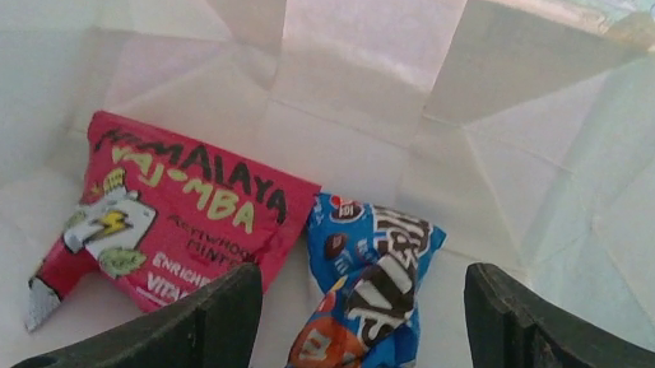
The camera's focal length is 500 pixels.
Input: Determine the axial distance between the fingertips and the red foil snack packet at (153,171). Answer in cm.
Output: 5.6
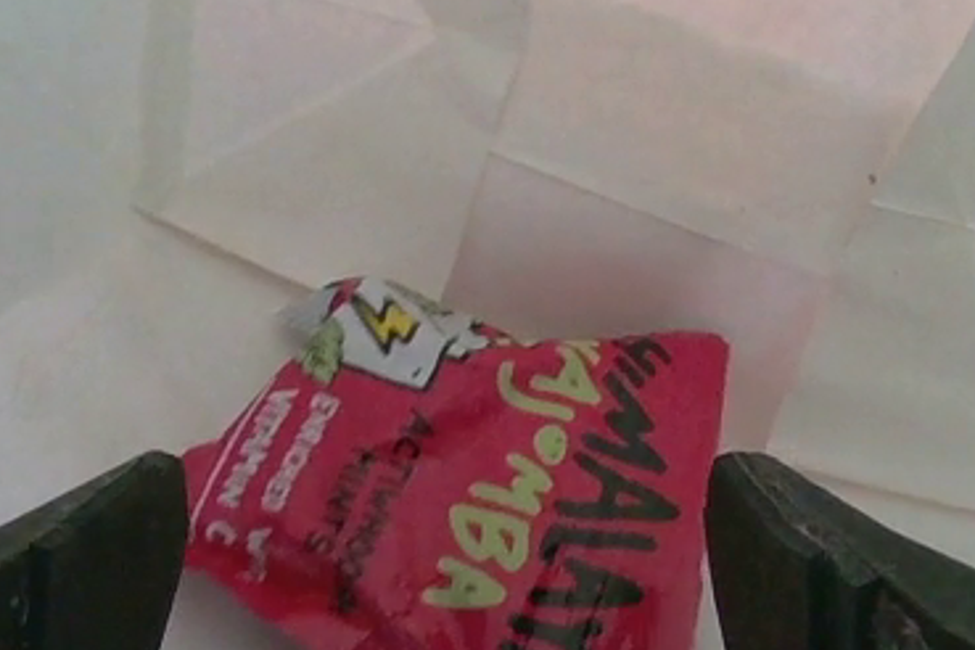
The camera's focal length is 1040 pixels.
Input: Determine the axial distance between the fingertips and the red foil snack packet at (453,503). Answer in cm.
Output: 1.4
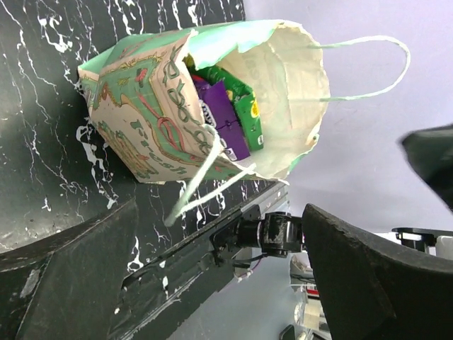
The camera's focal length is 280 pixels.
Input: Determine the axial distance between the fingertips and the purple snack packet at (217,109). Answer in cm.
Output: 18.1
